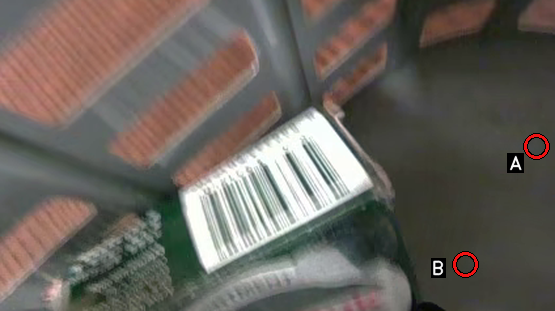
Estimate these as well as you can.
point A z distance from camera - 12.3 cm
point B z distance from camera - 12.1 cm
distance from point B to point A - 3.8 cm
